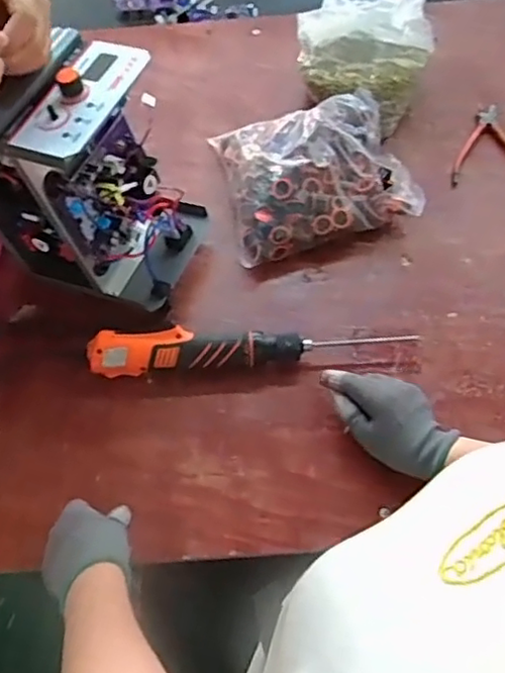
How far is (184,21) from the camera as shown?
3.340 feet

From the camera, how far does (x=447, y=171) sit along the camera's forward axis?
84.4 centimetres

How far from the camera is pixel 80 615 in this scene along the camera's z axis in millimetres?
466

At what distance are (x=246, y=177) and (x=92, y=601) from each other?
50.1 cm

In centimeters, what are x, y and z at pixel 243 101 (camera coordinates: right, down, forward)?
(-1.2, -33.7, 90.8)

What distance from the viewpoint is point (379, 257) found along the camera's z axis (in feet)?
2.567

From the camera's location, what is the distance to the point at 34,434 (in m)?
0.670

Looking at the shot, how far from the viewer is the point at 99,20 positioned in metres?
1.152

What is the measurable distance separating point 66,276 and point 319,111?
370 millimetres

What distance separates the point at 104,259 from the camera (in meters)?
0.682

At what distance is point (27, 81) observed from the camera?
0.556 metres

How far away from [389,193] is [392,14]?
22.9cm

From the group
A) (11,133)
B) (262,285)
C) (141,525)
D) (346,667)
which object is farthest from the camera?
(262,285)

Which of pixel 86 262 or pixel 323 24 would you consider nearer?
pixel 86 262

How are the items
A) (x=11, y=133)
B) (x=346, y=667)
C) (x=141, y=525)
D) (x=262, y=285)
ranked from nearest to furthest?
(x=346, y=667) → (x=11, y=133) → (x=141, y=525) → (x=262, y=285)

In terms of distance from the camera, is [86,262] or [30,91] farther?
[86,262]

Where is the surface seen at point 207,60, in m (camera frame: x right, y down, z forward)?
(-0.068, -0.417, 0.949)

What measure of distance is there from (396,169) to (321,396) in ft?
0.973

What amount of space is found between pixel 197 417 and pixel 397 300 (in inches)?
10.65

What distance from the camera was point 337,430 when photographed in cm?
67.6

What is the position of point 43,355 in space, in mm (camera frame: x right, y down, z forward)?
(-231, 21, 700)

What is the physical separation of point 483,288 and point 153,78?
53.6 cm

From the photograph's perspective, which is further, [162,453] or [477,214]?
[477,214]
